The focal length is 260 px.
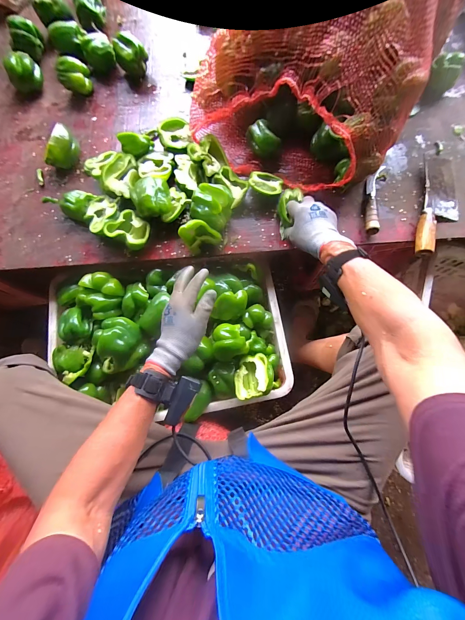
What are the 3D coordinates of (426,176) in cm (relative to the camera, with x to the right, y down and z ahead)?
(41.4, -28.5, 54.7)

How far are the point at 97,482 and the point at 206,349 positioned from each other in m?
0.279

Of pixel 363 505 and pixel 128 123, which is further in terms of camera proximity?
pixel 128 123

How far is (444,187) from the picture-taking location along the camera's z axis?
550mm

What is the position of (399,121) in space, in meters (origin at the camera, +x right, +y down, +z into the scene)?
(0.313, -0.353, 0.481)

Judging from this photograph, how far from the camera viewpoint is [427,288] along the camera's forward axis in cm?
56.4

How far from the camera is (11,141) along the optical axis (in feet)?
2.093

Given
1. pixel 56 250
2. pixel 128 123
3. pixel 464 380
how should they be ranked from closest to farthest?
pixel 464 380, pixel 56 250, pixel 128 123

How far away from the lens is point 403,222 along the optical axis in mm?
540

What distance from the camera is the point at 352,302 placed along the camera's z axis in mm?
357

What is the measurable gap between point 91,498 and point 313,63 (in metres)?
0.750

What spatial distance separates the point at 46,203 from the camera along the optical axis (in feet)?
1.930

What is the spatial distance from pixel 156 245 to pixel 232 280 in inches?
7.06

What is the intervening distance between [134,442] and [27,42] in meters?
1.002

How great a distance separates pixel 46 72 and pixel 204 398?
950 mm

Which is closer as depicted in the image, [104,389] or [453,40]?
[104,389]

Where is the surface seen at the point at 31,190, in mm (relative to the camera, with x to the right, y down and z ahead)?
(-469, -277, 596)

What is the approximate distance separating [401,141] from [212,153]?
44.6 cm

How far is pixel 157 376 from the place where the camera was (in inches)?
14.25

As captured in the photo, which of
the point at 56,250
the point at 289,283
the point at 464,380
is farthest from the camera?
the point at 289,283

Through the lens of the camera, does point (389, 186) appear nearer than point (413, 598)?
No

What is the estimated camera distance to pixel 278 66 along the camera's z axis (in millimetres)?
518

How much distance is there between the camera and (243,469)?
0.285 meters
